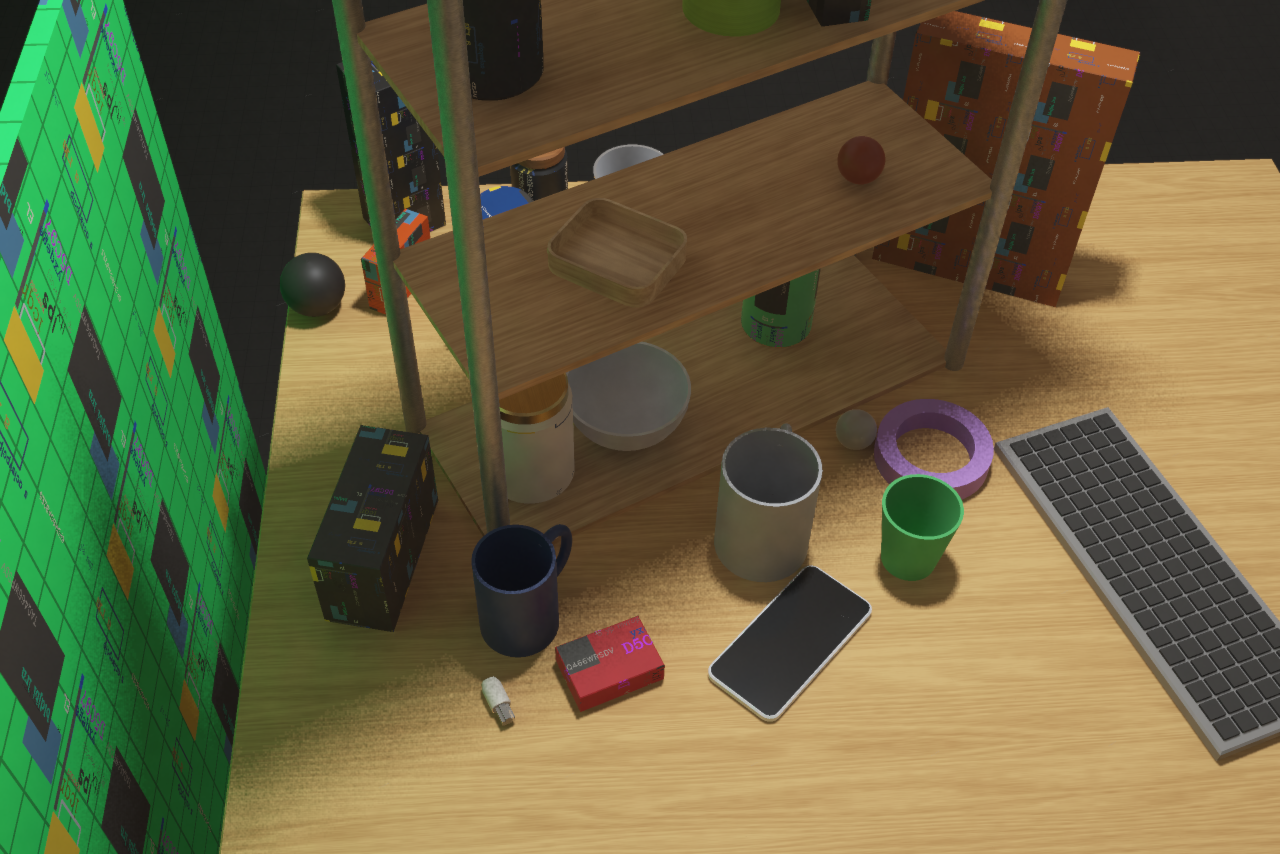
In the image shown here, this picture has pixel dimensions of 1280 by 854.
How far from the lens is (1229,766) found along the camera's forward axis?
46.05 inches

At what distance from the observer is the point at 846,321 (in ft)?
4.87

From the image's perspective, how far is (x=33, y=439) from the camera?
1132mm

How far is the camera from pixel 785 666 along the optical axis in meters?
1.21

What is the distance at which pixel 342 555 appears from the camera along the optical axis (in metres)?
1.17

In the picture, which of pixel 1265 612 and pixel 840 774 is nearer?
pixel 840 774

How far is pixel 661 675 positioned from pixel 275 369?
1.45 metres

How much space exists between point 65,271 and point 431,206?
1.430ft

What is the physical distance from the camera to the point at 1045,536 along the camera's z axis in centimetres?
131.8

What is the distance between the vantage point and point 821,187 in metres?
1.27

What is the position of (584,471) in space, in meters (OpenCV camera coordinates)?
(-0.053, 0.043, 1.348)

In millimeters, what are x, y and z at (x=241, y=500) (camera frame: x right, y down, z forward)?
(-526, 97, 1860)

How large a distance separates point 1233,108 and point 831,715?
229.0cm

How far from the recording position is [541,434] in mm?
1242

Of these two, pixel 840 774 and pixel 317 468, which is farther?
pixel 317 468

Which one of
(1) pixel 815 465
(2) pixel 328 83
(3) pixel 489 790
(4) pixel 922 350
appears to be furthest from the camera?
(2) pixel 328 83

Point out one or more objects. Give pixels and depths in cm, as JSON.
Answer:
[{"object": "bowl", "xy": [630, 397], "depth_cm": 140.3}]

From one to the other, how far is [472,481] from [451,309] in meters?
0.23
